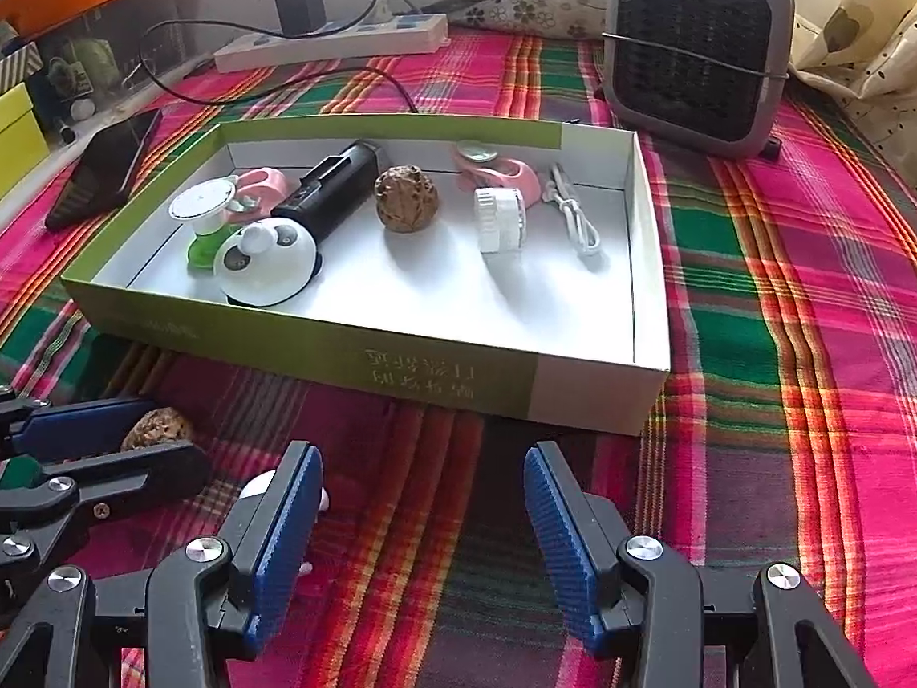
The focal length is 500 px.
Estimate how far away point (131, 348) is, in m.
0.198
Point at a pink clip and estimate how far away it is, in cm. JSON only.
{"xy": [263, 187], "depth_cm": 23.3}
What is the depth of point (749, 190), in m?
0.232
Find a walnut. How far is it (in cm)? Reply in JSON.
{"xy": [406, 194], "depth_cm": 20.9}
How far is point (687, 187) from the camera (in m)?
0.237
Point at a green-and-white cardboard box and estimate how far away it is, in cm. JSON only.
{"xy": [549, 335], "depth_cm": 17.7}
